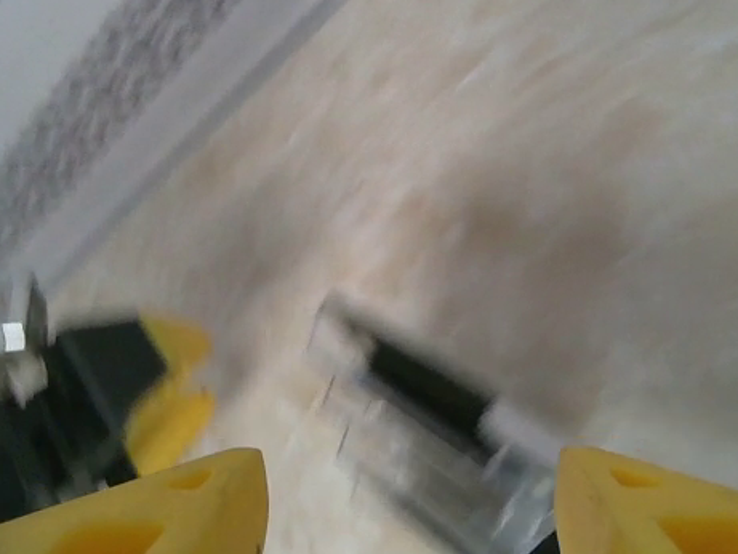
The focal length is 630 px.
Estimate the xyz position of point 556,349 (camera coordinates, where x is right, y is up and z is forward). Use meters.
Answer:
(0.089, -0.034, 0.297)

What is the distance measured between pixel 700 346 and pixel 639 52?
0.144 meters

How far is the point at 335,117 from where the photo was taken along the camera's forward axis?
43.5cm

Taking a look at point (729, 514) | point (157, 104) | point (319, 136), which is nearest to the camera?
point (729, 514)

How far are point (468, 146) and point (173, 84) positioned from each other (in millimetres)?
300

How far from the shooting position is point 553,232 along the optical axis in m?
0.309

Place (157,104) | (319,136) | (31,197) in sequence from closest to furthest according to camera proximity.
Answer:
1. (319,136)
2. (157,104)
3. (31,197)

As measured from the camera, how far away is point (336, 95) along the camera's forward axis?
1.439ft

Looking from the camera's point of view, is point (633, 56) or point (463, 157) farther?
point (463, 157)

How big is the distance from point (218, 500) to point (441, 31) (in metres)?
0.360

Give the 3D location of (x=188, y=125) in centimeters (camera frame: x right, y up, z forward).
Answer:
(-15.9, 13.4, 55.9)

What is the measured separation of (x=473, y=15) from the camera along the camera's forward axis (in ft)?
1.209

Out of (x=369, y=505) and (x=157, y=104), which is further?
(x=157, y=104)

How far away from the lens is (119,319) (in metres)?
0.309

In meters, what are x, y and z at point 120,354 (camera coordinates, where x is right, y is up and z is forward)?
(-0.113, -0.035, 0.298)

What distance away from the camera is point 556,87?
0.321m

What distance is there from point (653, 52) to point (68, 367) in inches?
12.20

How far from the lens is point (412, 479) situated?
34.0 centimetres

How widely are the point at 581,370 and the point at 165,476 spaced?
23.8 centimetres

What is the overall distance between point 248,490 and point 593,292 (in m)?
0.235

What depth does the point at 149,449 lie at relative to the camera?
374 mm

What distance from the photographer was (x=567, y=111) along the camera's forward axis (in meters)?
0.314

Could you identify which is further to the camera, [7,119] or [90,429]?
[7,119]
